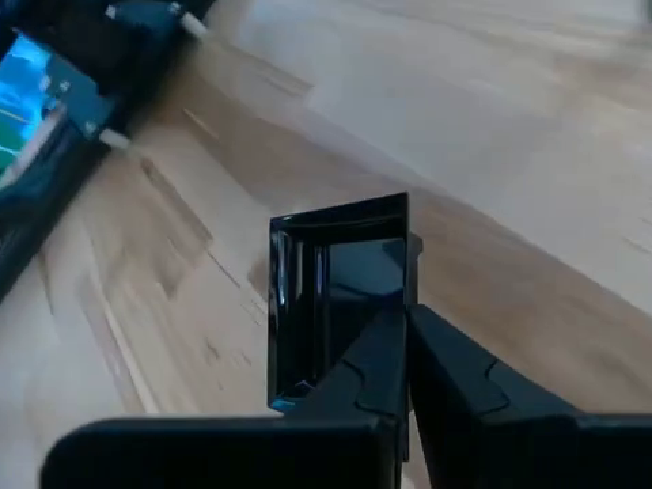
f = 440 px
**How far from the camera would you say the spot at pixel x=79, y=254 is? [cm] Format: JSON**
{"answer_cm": 33.9}

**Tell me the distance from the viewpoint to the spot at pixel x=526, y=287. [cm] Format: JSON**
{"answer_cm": 14.2}

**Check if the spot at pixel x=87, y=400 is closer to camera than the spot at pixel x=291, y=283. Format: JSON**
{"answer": false}

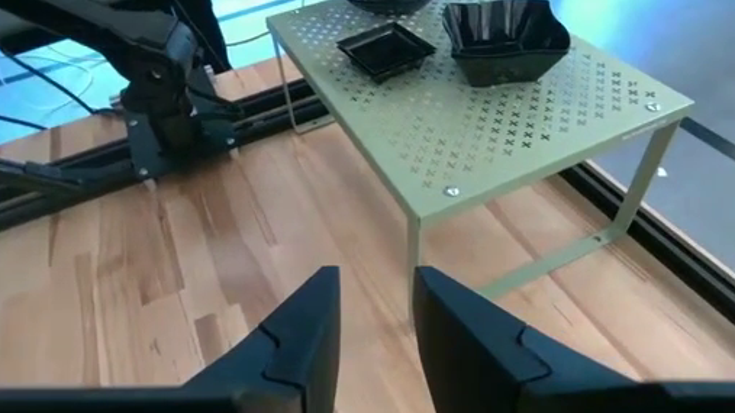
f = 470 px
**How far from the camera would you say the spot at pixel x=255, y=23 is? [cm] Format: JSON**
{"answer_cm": 246.5}

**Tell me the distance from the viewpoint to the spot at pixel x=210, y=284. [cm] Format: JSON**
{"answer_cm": 44.9}

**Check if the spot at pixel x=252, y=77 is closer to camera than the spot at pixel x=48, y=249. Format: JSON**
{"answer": false}

